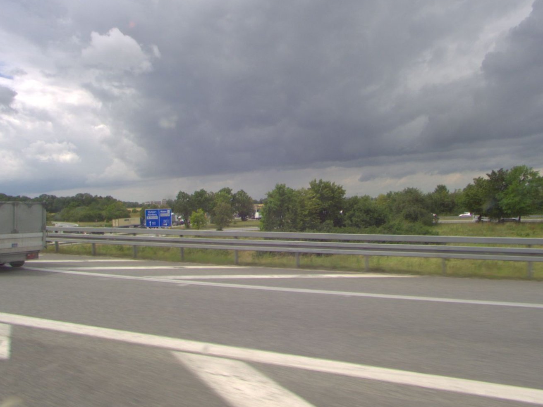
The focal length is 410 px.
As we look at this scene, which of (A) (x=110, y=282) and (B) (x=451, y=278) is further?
(B) (x=451, y=278)

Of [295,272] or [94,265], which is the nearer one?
[295,272]

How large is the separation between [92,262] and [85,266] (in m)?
0.97

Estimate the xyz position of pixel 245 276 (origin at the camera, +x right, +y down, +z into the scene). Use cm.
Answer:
(-61, 168, 974)

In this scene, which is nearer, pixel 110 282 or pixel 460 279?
pixel 110 282

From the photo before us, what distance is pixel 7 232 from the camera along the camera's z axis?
31.7ft

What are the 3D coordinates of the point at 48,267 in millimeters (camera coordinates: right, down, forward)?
(-6054, 1678, 10921)

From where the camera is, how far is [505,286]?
8826mm

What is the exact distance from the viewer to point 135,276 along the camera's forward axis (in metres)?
9.59

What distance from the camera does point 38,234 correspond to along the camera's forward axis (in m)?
10.5

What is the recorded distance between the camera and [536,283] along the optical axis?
9.31m

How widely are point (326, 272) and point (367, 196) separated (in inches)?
2291

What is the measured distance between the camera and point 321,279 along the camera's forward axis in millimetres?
9476

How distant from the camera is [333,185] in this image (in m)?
68.3

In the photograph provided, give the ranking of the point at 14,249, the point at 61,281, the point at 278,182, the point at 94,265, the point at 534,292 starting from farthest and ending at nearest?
the point at 278,182, the point at 94,265, the point at 14,249, the point at 61,281, the point at 534,292

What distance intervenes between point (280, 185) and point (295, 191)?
2.87m

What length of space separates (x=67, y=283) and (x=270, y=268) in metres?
5.34

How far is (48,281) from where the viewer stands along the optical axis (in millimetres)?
8842

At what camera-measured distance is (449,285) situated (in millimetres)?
8839

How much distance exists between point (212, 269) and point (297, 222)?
50.5 m

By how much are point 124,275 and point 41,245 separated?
2690 mm

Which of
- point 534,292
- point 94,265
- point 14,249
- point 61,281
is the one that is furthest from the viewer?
point 94,265

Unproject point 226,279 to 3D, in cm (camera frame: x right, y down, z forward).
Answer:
(-104, 167, 932)
